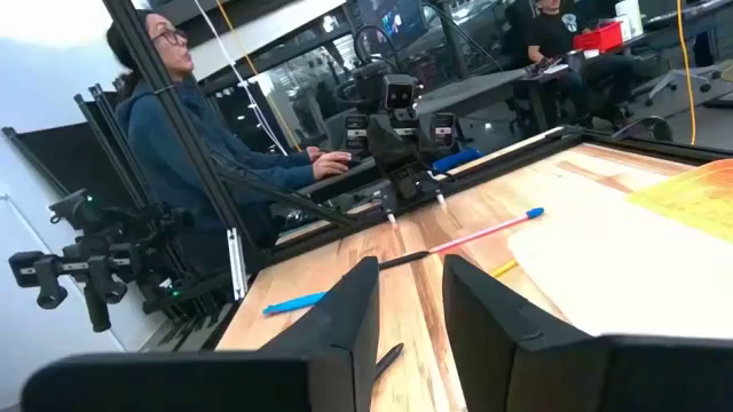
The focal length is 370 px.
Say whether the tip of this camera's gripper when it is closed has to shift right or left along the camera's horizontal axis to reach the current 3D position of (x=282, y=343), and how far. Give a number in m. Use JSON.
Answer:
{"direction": "left", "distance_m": 0.025}

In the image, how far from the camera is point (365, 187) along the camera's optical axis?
44.53 inches

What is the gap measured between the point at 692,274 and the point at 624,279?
5.1 cm

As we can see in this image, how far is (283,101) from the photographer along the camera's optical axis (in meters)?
3.769

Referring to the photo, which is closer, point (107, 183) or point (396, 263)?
point (396, 263)

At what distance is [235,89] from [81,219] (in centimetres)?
324.0

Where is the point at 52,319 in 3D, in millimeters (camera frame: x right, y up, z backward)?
(-2369, -833, -2709)

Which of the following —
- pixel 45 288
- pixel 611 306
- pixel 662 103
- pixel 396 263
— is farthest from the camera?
pixel 662 103

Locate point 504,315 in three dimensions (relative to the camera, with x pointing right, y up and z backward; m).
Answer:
(0.024, -0.020, -0.068)

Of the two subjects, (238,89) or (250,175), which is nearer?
(250,175)

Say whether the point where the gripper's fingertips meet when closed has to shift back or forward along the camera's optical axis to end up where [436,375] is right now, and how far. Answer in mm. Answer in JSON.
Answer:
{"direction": "forward", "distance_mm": 227}

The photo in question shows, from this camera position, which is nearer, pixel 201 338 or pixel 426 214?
pixel 201 338

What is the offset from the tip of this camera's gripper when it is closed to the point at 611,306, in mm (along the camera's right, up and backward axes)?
(203, -70, -220)

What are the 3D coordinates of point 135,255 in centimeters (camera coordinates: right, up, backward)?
(-50.0, -10.2, -77.5)

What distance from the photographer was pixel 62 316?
107.18 inches

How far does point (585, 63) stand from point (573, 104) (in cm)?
115.1

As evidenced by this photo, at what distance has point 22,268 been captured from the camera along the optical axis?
60.9cm

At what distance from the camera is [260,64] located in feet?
12.109

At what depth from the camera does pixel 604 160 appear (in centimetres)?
62.7

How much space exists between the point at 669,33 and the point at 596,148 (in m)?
2.236

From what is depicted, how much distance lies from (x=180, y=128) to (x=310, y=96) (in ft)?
10.690

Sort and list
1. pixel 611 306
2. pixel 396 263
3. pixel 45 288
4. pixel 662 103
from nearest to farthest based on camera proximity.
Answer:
1. pixel 611 306
2. pixel 396 263
3. pixel 45 288
4. pixel 662 103

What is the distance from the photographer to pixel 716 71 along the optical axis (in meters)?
3.315

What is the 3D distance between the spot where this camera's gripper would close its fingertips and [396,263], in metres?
0.471

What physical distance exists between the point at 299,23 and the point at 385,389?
395.0 centimetres

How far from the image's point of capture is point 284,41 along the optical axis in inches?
145.07

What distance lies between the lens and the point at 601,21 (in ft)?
7.833
